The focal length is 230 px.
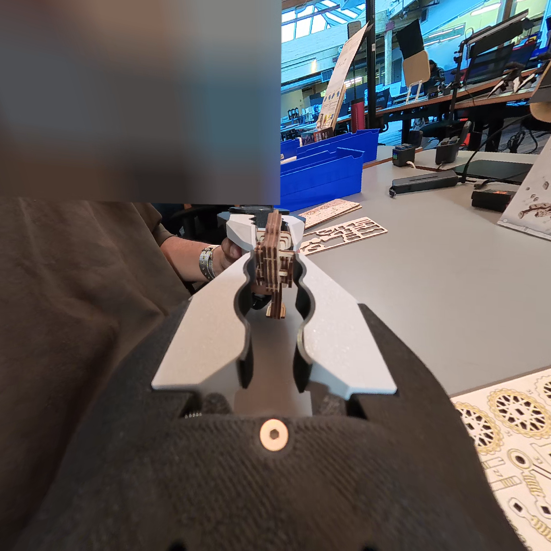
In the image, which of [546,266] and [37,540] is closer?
[37,540]

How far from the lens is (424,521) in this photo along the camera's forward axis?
3.9 cm

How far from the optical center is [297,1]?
4527mm

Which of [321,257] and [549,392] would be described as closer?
[549,392]

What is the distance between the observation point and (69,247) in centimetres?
18.9

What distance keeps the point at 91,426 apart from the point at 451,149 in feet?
2.889

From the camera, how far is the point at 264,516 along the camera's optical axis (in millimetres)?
40

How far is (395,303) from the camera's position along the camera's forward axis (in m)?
0.281

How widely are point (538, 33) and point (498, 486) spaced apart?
7.104m

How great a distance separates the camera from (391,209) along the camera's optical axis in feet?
1.670

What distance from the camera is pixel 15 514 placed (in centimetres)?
11.7

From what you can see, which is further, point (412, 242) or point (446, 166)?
point (446, 166)

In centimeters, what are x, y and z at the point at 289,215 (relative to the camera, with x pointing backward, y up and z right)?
(-25.4, 6.5, 1.6)

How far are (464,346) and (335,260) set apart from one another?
0.214m

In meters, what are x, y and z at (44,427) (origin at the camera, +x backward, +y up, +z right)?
(-0.134, -0.088, -0.134)

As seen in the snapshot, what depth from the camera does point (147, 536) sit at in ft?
0.123

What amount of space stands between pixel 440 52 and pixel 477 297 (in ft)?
23.704
